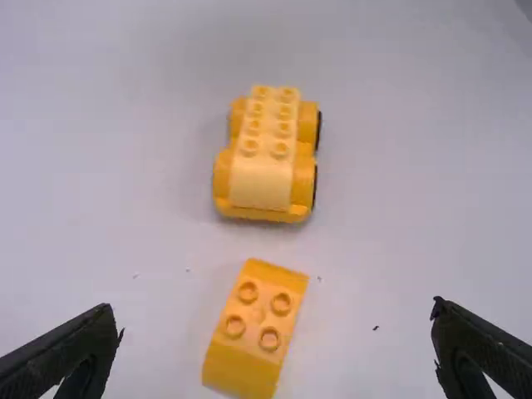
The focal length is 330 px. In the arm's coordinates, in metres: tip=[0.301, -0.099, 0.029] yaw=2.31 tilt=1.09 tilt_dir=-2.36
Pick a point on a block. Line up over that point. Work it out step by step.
Block: at (255, 327)
Spot straight below the gripper: (282, 355)
Error right in the image: about -0.012 m
Error up in the image: about 0.011 m
Image right, in the arm's axes = (cos(yaw), sin(yaw)) = (cos(2.31), sin(2.31)) = (-0.674, 0.739)
Image up, in the arm's axes = (-sin(yaw), cos(yaw)) = (-0.739, -0.674)
Move = error right * image right + error up * image up = -0.012 * (-0.674, 0.739) + 0.011 * (-0.739, -0.674) = (0.000, -0.016) m
Goal = tip + move = (0.301, -0.099) + (0.000, -0.016) = (0.301, -0.115) m
Length of the move = sqrt(0.000^2 + (-0.016)^2) = 0.016 m
Lined up to begin with (within 0.02 m)? 0.016 < 0.02, so yes
